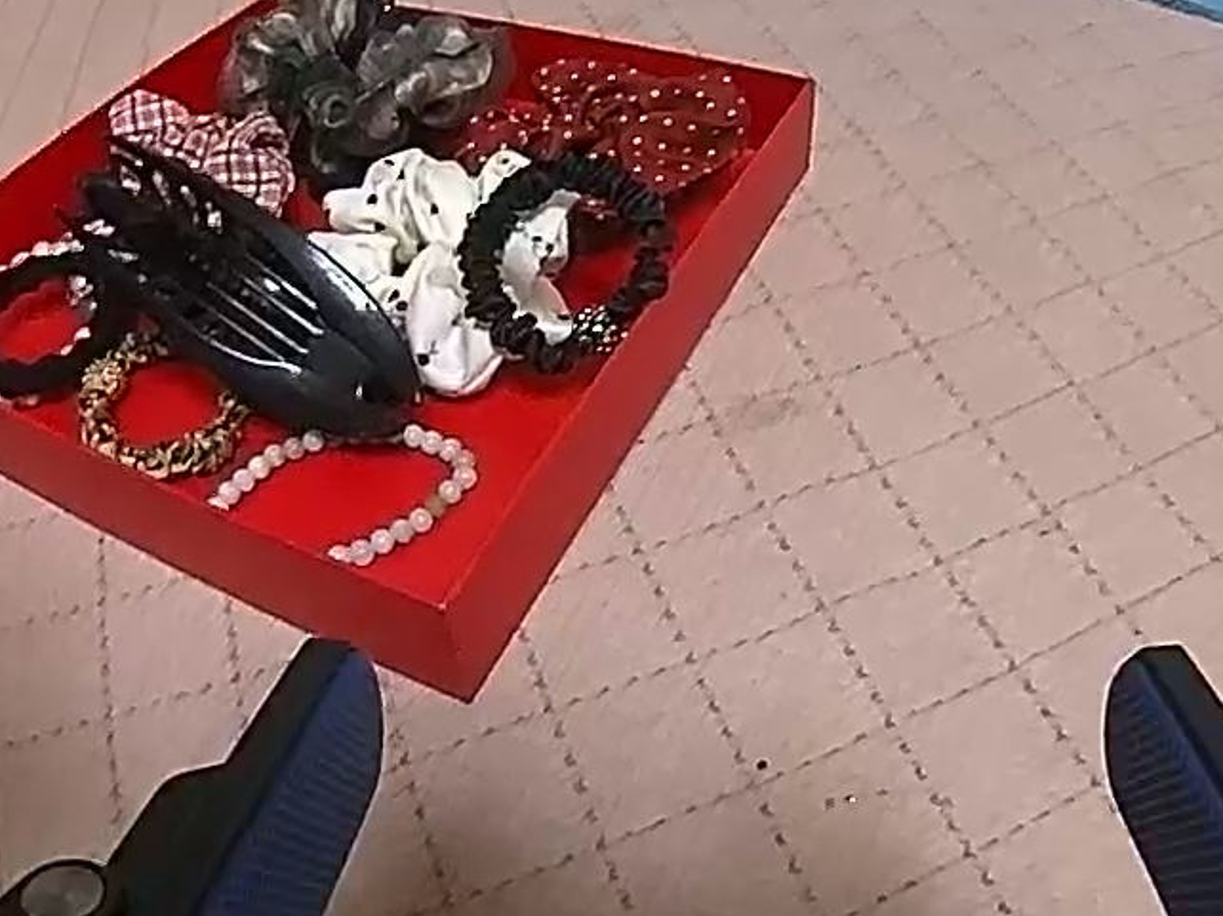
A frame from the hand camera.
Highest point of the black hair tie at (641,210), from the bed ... 58 mm
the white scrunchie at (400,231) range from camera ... 332 mm
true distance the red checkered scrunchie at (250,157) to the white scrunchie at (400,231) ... 55 mm
